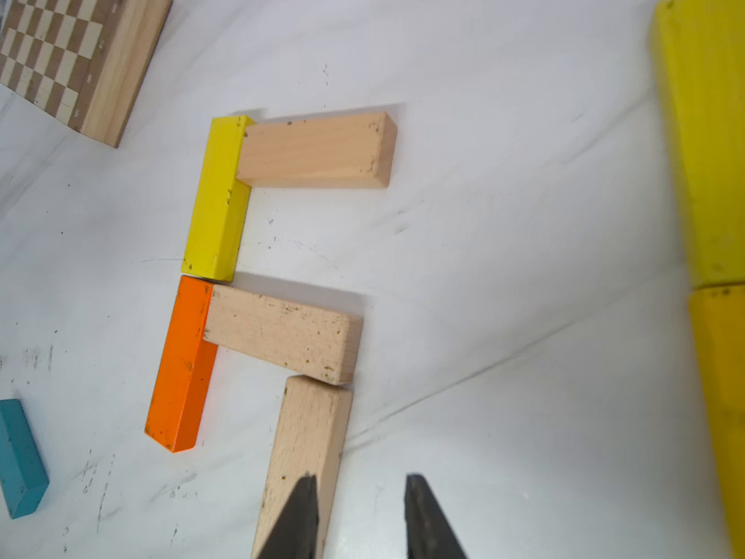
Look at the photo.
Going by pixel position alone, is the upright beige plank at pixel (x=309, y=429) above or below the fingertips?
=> above
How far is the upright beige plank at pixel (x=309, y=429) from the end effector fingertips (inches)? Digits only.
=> 3
